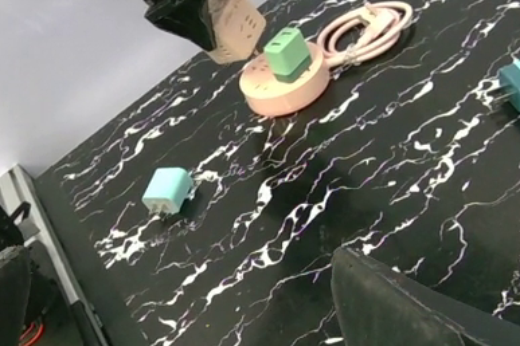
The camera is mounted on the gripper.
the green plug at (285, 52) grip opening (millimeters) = 45
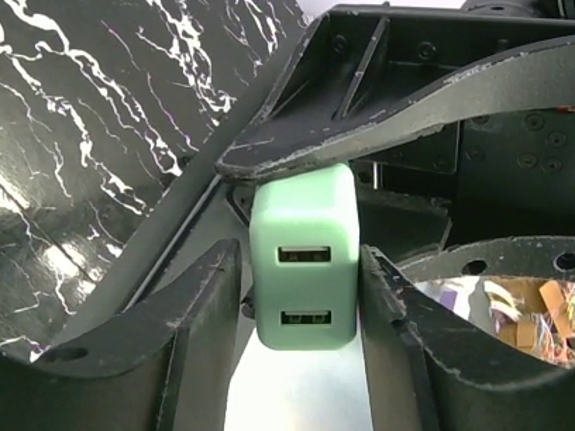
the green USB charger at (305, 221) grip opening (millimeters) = 25
